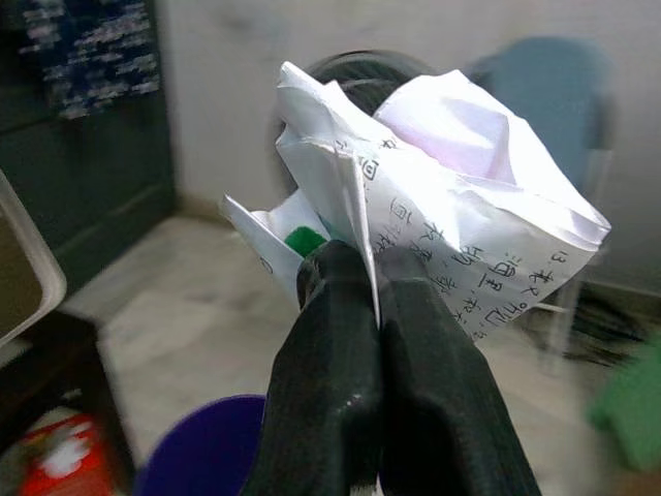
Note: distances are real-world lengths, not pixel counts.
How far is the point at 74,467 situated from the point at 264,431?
0.873 meters

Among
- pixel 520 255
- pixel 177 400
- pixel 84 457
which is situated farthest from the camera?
pixel 177 400

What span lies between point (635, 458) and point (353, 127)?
1053 millimetres

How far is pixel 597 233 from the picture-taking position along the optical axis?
0.090 m

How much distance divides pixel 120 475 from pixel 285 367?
884 mm

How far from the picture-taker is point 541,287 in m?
0.095

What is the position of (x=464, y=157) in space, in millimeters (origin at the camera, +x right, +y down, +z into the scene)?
(34, -22, 105)

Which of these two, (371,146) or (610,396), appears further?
(610,396)

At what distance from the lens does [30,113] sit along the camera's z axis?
3.058 ft

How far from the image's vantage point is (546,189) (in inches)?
3.71

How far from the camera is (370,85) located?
0.526 m

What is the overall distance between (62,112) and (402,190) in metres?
1.051

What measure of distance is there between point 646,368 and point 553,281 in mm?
1012

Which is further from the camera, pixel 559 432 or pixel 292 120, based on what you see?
pixel 559 432

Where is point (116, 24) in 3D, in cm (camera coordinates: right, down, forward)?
(-51.4, -53.6, 101.2)

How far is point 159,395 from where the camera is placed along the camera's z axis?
91.4cm

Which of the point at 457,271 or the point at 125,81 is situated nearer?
the point at 457,271

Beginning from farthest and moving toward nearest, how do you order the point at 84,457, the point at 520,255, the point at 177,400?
1. the point at 177,400
2. the point at 84,457
3. the point at 520,255

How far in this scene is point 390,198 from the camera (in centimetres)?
9.3

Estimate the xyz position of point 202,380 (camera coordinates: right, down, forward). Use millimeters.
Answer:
(-286, 308, 952)

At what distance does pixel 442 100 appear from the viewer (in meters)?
0.105

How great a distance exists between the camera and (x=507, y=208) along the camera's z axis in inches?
3.53

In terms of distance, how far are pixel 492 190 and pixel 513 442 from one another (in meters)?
0.053
